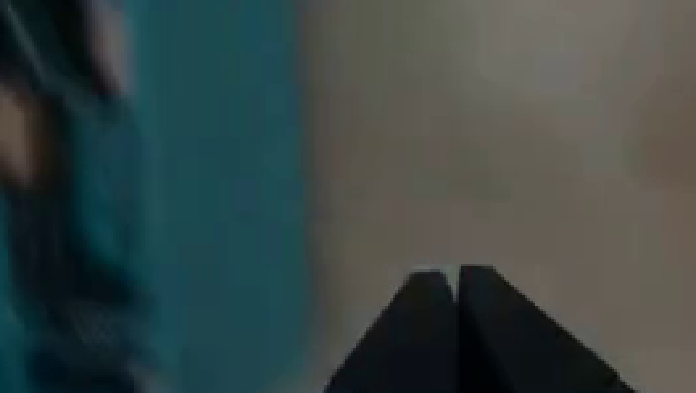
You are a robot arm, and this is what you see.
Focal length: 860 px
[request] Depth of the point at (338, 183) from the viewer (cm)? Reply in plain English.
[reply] From the lens, the point at (338, 183) is about 16.3 centimetres away.
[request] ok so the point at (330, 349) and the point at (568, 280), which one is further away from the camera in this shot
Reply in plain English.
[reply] Ranking the point at (330, 349) and the point at (568, 280) by depth, the farther comes out as the point at (330, 349).
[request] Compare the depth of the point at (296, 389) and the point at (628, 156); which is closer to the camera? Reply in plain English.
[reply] From the camera's viewpoint, the closer of the point at (296, 389) and the point at (628, 156) is the point at (628, 156).
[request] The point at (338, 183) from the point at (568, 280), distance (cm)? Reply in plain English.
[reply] The direct distance between the point at (338, 183) and the point at (568, 280) works out to 4.6 centimetres.
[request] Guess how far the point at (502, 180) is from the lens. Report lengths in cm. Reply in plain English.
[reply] The depth at the point at (502, 180) is 15.0 centimetres.
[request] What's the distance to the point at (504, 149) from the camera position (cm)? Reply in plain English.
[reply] From where the picture was taken, the point at (504, 149) is about 14.8 centimetres away.
